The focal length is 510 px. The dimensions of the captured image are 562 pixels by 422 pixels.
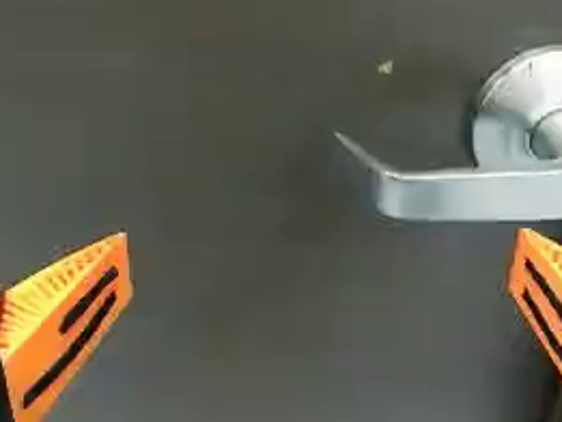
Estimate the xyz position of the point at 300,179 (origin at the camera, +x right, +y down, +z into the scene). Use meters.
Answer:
(0.011, -0.019, 0.297)

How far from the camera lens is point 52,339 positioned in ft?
0.491

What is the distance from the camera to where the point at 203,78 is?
261 mm

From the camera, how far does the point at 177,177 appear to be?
295mm

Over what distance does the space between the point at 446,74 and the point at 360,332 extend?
0.191 meters

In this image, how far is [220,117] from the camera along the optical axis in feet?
0.899

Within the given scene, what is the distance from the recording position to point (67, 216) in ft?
1.014

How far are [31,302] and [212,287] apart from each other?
0.199 m

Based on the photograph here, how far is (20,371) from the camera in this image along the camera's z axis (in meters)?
0.136

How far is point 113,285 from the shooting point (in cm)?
18.7

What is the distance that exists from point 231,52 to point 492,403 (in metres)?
0.335

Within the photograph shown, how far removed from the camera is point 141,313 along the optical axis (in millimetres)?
354

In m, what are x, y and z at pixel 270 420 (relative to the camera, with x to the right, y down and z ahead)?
(-0.007, 0.155, 0.418)

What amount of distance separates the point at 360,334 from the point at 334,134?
15.6 centimetres

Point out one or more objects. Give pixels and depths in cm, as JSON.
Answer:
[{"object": "silver lever handle", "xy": [507, 192], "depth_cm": 22.1}]
